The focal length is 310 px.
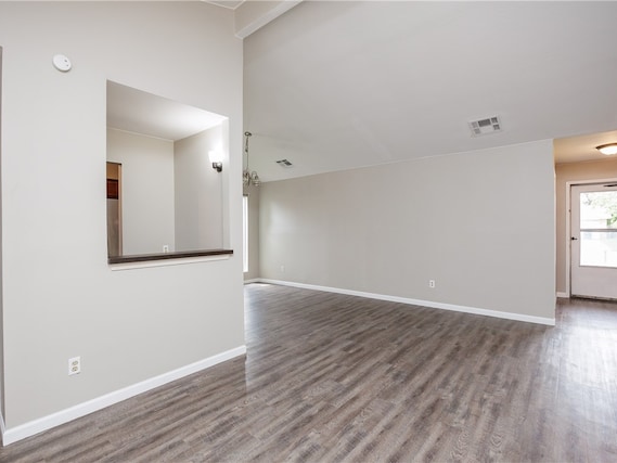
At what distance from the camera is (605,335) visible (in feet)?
12.7

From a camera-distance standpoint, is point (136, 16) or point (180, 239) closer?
point (136, 16)

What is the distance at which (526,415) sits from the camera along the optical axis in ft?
7.23

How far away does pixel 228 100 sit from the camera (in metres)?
3.11

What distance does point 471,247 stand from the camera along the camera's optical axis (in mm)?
4835

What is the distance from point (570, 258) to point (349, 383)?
222 inches

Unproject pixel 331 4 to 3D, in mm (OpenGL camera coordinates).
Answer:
(207, 2082, -2886)

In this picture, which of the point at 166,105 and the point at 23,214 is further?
the point at 166,105

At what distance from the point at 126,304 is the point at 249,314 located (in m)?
2.54

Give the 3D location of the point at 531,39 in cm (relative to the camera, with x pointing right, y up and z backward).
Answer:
(200, 172, -286)

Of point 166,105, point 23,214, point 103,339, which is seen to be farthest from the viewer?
point 166,105

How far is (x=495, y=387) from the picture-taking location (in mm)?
2593

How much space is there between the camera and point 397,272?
18.3ft

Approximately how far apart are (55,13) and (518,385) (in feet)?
14.4

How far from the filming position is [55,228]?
2044mm

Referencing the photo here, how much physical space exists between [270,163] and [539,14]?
15.8ft

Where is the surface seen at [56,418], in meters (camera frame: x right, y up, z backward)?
(-1.67, -1.24, -2.05)

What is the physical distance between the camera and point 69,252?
2.10m

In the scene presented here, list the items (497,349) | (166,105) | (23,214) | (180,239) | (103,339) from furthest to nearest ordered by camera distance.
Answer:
1. (180,239)
2. (497,349)
3. (166,105)
4. (103,339)
5. (23,214)

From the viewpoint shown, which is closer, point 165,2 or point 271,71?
point 165,2

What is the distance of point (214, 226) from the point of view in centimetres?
345

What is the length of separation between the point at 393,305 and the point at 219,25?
458 cm

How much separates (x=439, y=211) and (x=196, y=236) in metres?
3.74
